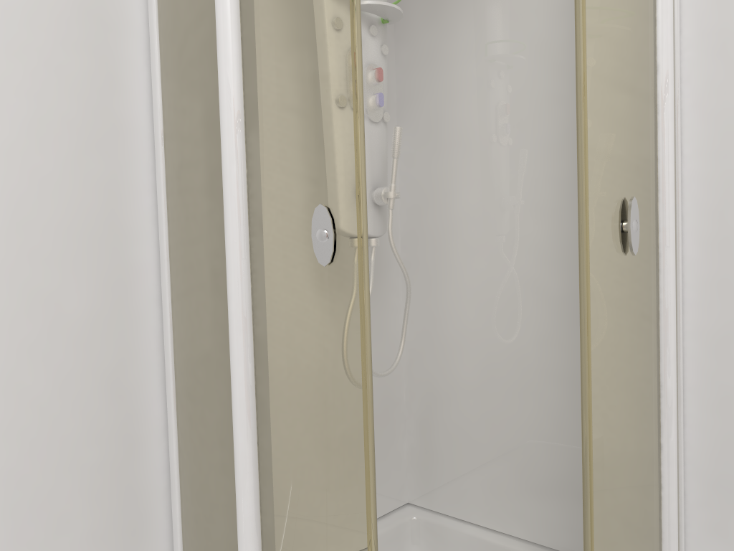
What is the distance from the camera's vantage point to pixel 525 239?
5.81 ft

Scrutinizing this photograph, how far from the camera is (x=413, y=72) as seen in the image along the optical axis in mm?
2000

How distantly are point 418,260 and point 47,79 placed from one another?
115 cm

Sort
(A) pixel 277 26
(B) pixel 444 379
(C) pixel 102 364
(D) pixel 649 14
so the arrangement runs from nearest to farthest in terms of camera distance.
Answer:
(A) pixel 277 26
(D) pixel 649 14
(C) pixel 102 364
(B) pixel 444 379

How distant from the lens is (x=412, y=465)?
2.09 m

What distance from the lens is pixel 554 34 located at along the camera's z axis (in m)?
1.68

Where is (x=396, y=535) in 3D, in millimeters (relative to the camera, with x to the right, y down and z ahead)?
(90, 807, 1975)

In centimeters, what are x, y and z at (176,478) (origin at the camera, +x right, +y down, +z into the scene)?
(-43, 46, 143)

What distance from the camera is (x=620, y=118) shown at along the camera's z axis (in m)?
1.18

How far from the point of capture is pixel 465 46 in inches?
73.5

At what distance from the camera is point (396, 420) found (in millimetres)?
2064

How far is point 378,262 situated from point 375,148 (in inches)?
16.8

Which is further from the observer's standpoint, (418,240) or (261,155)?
(418,240)

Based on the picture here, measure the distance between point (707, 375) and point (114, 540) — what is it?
1.40 meters

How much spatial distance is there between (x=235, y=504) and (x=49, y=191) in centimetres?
73

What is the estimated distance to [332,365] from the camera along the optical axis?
1.14m

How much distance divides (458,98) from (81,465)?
1.39 meters

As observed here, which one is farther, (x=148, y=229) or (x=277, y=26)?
(x=148, y=229)

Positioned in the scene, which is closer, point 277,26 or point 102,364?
point 277,26

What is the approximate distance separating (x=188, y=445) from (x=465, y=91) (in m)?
1.24

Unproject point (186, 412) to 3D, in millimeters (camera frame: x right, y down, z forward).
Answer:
(-392, 296, 1378)

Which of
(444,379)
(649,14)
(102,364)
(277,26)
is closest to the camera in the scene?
(277,26)

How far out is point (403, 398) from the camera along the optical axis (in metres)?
2.09
